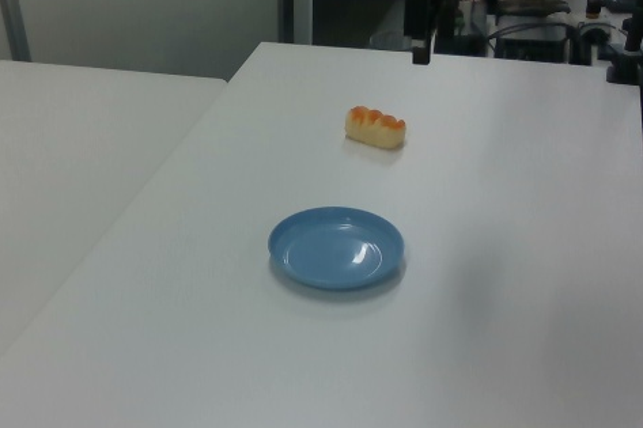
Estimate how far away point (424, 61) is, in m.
1.06
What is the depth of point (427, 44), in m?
1.05
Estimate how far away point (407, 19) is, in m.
1.02
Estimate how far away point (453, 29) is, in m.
1.11
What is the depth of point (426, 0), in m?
1.00
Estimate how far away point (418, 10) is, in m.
1.01
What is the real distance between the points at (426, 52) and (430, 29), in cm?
3.1
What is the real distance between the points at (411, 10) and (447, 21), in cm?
12.7
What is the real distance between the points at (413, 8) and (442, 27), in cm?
13.2
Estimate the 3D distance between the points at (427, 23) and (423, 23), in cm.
2.5
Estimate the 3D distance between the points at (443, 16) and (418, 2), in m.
0.13
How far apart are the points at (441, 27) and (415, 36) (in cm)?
12.2
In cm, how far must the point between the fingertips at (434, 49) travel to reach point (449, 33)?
4.4
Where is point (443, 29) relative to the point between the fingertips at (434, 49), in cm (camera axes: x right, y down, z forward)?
1.9, -3.4, 2.3
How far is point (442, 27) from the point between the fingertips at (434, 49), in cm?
4.6
